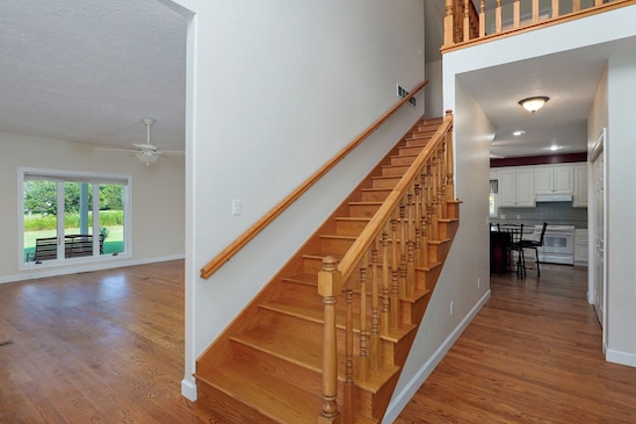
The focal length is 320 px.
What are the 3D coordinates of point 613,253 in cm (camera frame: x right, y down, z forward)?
(253, 36, 263)

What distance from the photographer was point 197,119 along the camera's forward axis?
216cm

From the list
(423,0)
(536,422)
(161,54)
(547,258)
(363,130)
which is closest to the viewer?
(536,422)

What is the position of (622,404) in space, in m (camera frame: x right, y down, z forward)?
(2.03, 1.29, 2.02)

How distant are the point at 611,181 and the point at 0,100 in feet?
22.7

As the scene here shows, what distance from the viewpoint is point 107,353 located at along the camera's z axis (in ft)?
9.54

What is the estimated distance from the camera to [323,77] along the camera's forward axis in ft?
10.8

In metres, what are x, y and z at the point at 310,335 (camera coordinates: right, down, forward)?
(-0.05, 0.90, 2.32)

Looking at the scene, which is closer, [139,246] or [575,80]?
[575,80]

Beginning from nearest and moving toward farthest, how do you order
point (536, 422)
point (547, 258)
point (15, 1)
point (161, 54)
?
point (536, 422), point (15, 1), point (161, 54), point (547, 258)

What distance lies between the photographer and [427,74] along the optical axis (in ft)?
21.9

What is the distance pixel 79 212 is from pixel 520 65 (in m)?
8.19

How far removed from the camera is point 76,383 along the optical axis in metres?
2.42

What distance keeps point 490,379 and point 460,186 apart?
176cm

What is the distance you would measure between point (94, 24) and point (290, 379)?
3.10 metres

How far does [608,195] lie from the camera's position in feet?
8.77

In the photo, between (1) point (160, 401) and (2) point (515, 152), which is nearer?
(1) point (160, 401)

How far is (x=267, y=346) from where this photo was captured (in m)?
2.24

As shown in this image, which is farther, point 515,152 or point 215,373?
point 515,152

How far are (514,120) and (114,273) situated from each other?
776 cm

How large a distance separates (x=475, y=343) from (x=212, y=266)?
2.54 m

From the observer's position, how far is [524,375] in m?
2.41

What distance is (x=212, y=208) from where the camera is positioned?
2.26 m
